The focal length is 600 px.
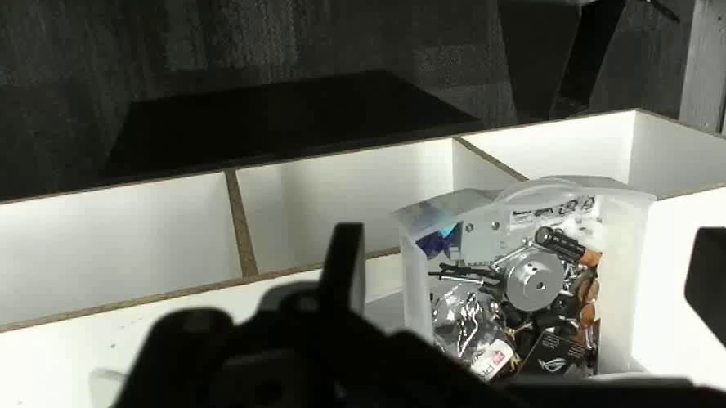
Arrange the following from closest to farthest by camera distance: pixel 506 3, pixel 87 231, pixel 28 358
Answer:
pixel 28 358
pixel 87 231
pixel 506 3

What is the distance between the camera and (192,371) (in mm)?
96

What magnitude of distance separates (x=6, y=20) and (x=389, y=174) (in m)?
0.743

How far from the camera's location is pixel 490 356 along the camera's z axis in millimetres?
400

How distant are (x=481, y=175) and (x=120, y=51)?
750mm

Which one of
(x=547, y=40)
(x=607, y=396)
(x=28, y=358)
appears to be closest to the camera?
(x=607, y=396)

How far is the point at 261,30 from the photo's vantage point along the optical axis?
3.861 feet

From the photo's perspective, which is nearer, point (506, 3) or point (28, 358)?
point (28, 358)

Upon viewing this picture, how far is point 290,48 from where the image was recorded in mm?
1201

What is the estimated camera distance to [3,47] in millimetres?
1090

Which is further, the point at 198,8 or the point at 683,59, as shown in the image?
the point at 683,59

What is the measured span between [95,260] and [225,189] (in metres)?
0.174

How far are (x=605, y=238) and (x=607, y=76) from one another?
113.8 centimetres

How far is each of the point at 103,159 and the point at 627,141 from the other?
947 mm

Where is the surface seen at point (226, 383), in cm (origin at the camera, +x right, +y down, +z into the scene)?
(-2.3, 3.0, 10.3)

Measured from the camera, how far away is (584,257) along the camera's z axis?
1.331 feet

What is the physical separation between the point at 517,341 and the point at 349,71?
92.5 centimetres

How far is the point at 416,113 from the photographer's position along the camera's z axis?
3.008 ft

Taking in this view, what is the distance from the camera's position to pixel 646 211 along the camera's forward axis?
0.365 meters

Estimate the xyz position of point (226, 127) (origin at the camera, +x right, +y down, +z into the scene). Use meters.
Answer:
(-0.209, -0.119, 0.953)

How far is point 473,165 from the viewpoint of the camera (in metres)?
0.748

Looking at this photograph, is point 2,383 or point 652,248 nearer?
point 2,383

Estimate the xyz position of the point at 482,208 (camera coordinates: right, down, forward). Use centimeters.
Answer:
(7.2, 0.2, 35.3)
